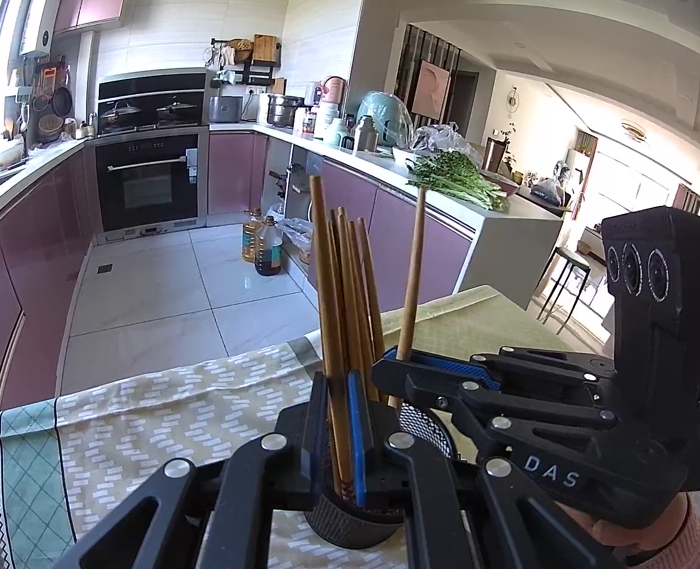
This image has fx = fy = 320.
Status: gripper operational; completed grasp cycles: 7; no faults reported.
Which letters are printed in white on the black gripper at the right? The letters "DAS".
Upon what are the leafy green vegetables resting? On the white countertop.
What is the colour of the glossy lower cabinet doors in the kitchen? The lower cabinet doors are purple.
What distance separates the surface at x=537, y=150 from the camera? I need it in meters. Maybe 4.55 metres.
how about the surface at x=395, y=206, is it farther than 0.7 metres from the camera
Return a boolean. true
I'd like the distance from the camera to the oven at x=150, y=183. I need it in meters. The camera is 1.77 metres from the oven at x=150, y=183.
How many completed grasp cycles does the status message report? 7 grasp cycles.
